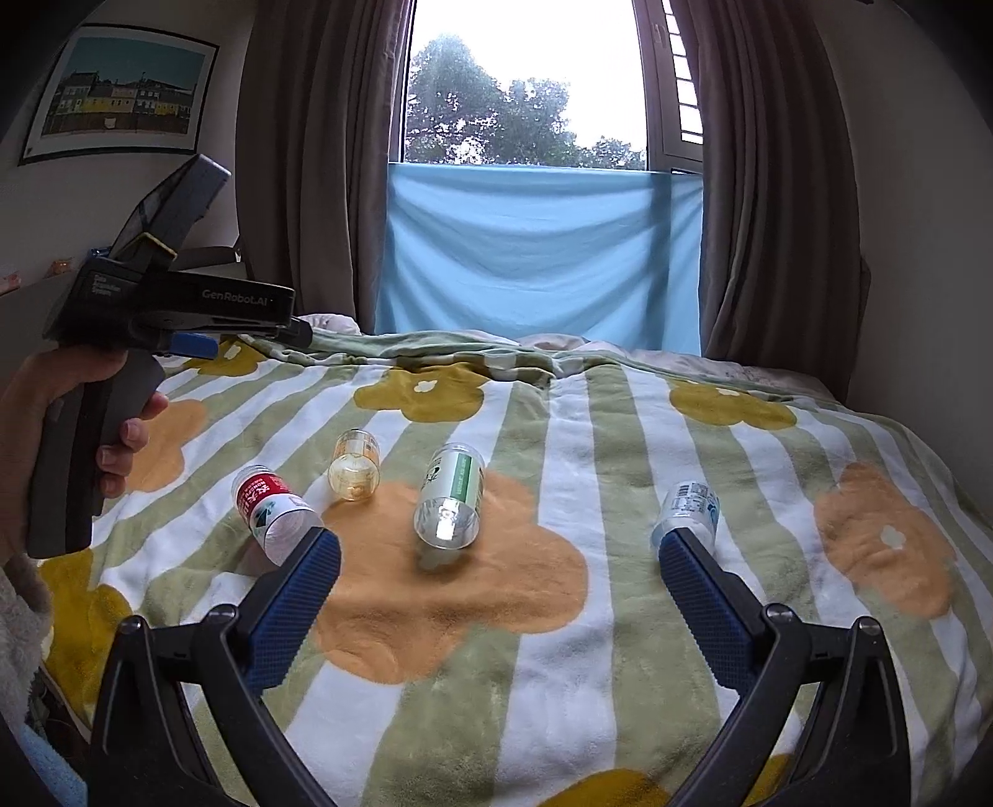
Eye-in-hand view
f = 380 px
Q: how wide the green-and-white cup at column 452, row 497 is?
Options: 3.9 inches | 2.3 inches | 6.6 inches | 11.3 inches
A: 2.3 inches
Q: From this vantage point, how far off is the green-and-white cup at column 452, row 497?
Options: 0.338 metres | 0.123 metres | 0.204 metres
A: 0.338 metres
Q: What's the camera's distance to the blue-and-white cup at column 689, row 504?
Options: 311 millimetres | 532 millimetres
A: 311 millimetres
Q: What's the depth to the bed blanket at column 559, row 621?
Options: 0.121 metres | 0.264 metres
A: 0.264 metres
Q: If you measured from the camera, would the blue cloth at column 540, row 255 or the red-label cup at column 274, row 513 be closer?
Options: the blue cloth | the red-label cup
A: the red-label cup
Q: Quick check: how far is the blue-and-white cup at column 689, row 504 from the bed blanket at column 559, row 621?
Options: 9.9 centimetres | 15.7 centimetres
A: 15.7 centimetres
